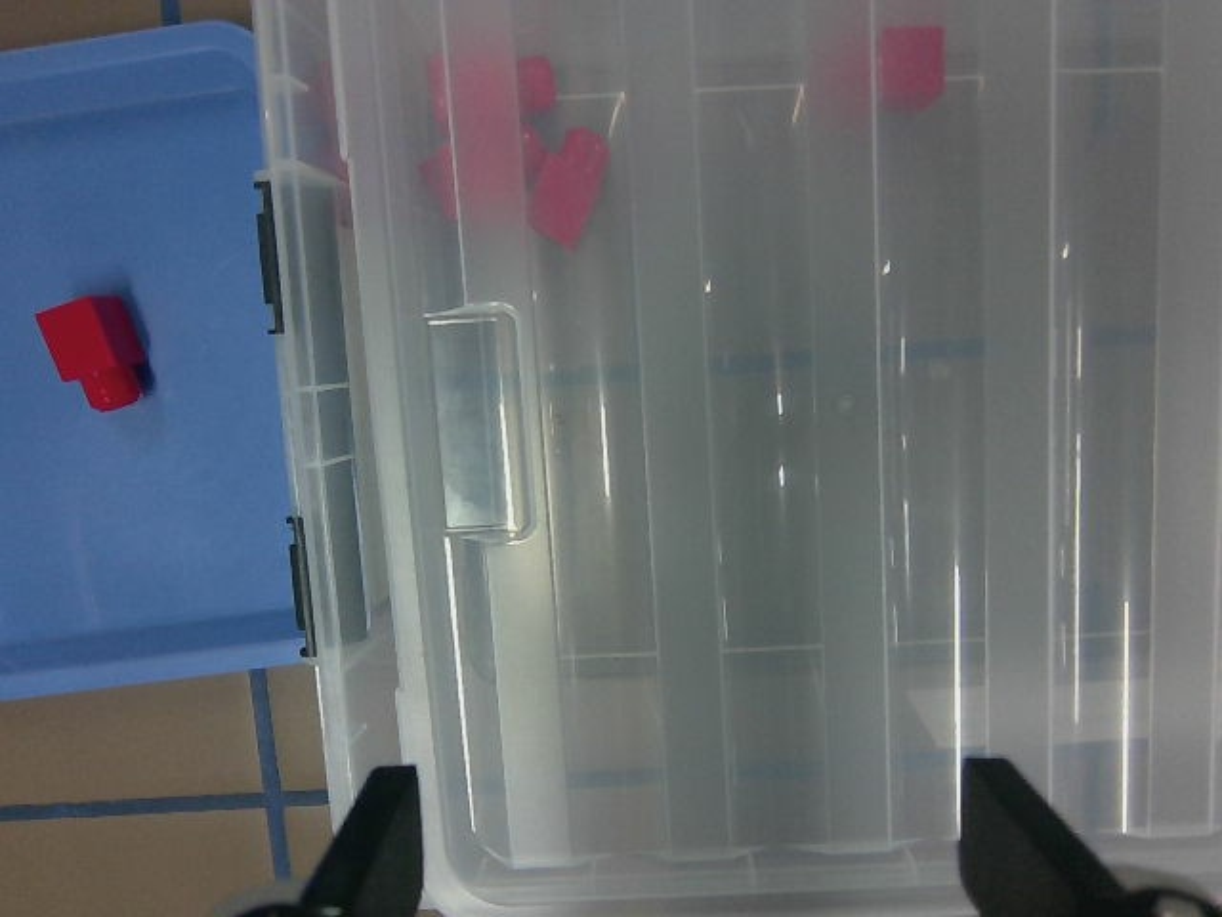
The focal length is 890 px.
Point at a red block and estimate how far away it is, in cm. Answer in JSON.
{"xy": [90, 335], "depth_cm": 45.4}
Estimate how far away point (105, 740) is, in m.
0.511
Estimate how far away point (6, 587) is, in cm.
49.8
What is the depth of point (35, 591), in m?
0.498
